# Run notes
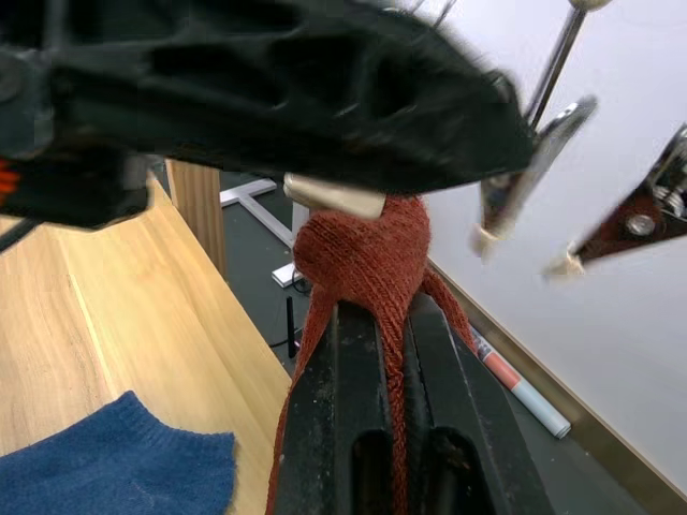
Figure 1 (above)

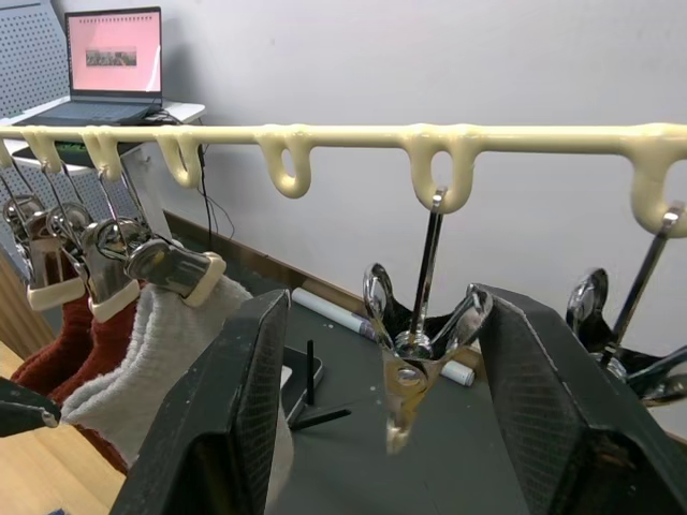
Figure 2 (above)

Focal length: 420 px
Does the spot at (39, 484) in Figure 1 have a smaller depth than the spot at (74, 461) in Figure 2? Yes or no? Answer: yes
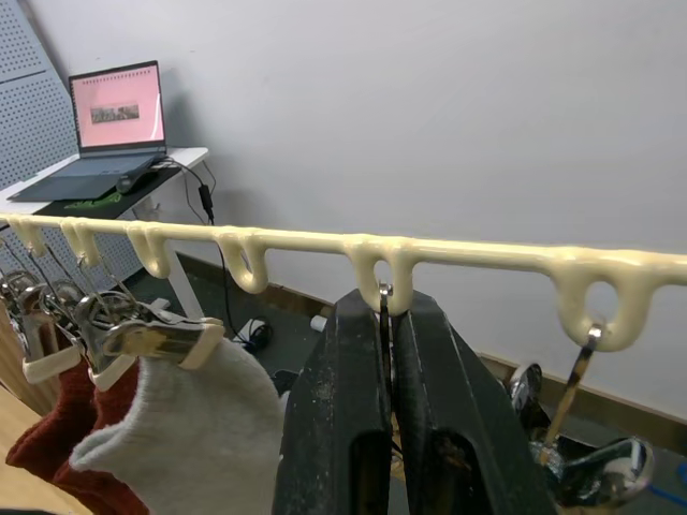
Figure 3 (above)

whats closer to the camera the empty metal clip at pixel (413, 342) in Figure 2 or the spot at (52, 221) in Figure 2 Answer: the empty metal clip at pixel (413, 342) in Figure 2
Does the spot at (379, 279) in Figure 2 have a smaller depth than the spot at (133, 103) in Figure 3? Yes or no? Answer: yes
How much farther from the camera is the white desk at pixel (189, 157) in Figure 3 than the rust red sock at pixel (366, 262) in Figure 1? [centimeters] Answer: 95.4 centimeters
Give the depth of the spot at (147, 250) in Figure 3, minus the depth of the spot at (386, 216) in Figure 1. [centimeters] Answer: 2.8 centimeters
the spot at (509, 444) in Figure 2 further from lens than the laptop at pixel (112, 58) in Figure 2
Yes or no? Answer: no
